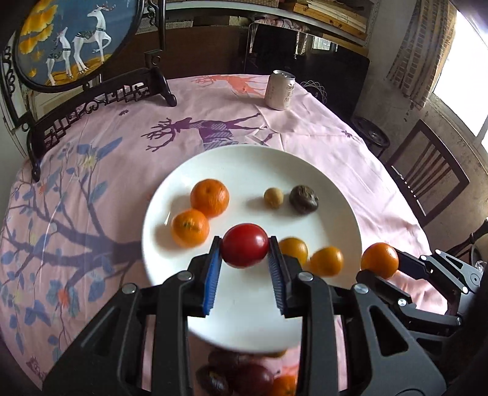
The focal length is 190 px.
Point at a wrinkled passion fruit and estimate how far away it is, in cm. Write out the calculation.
Pixel: (304, 199)
Edge pixels: (295, 186), (312, 212)
Apparent span = sqrt((312 - 295)^2 + (212 - 186)^2) = 31 px
True span: about 4.0 cm
Depth = focal length * true span / apparent span = 190 * 4.0 / 31 = 24.5 cm
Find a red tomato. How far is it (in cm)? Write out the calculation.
Pixel: (244, 245)
Edge pixels: (220, 251), (268, 239)
Apparent span = sqrt((268 - 220)^2 + (251 - 239)^2) = 49 px
True span: about 3.0 cm
Depth = focal length * true span / apparent span = 190 * 3.0 / 49 = 11.6 cm
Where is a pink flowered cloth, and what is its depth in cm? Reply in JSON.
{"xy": [90, 204], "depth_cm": 20.5}
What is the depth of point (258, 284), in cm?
18.1
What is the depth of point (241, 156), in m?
0.26
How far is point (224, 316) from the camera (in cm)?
15.3
